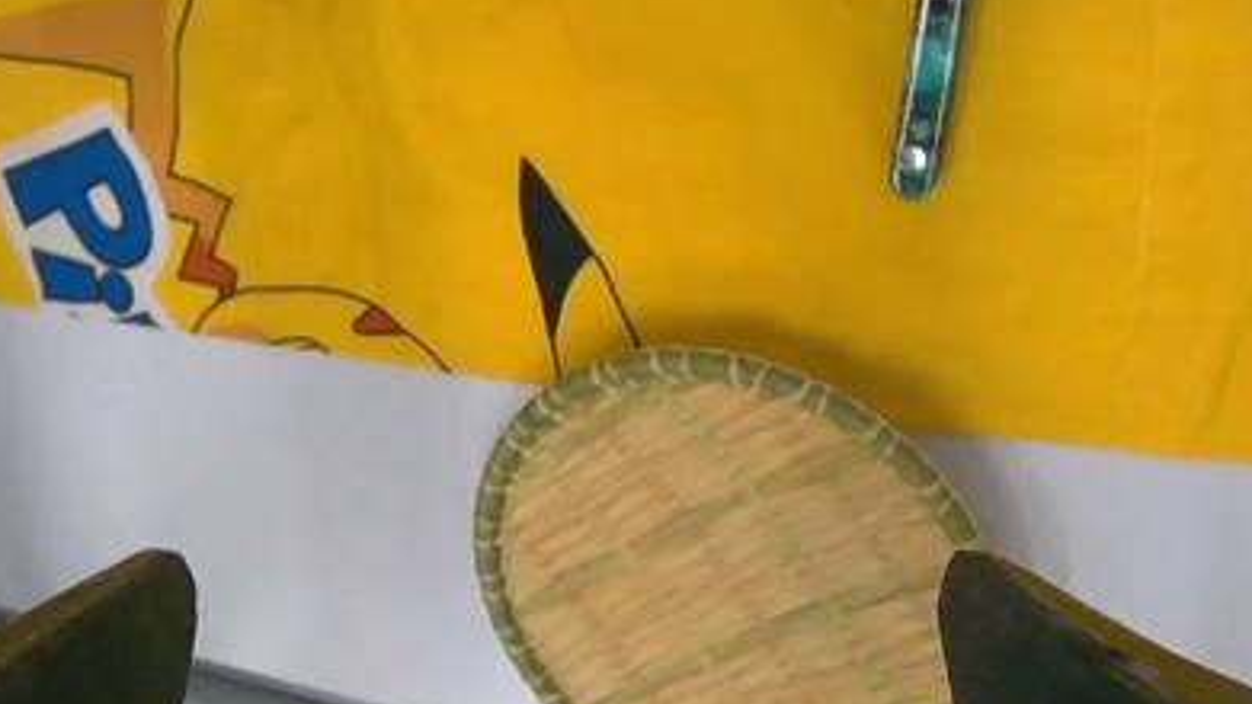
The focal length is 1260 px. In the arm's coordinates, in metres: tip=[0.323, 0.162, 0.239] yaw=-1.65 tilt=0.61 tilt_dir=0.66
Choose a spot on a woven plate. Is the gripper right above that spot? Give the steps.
Woven plate: pixel (712, 545)
Spot straight below the gripper: (921, 159)
Gap right in the image ≈ -0.052 m
Gap up in the image ≈ -0.137 m
Image right, in the arm's axes = (cos(yaw), sin(yaw)) = (cos(-1.65), sin(-1.65)) = (-0.079, -0.997)
Image up, in the arm's axes = (-sin(yaw), cos(yaw)) = (0.997, -0.079)
Move = gap right × image right + gap up × image up = -0.052 × (-0.079, -0.997) + (-0.137) × (0.997, -0.079) = (-0.132, 0.063) m
Target = tip + move = (0.323, 0.162) + (-0.132, 0.063) = (0.191, 0.225) m
Length of the move = √((-0.132)² + 0.063²) = 0.146 m
Lined up (within 0.02 m)? 0.146 ≥ 0.02, so no
